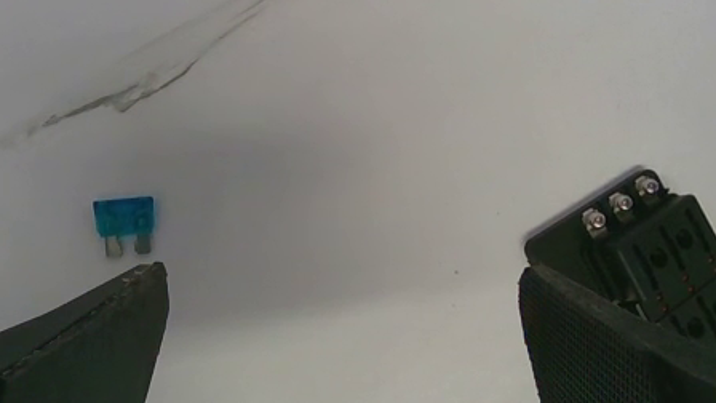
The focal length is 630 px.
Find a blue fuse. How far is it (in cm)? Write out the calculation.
Location: (120, 218)
Edges: (98, 229), (154, 224)
Size in pixels = sqrt((154 - 98)^2 + (229 - 224)^2) = 56 px
Real size: about 1.8 cm
Depth = focal length * real size / size in pixels = 630 * 1.8 / 56 = 20.2 cm
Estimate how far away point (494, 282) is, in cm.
23.8
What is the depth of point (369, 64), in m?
0.239
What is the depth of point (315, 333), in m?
0.218
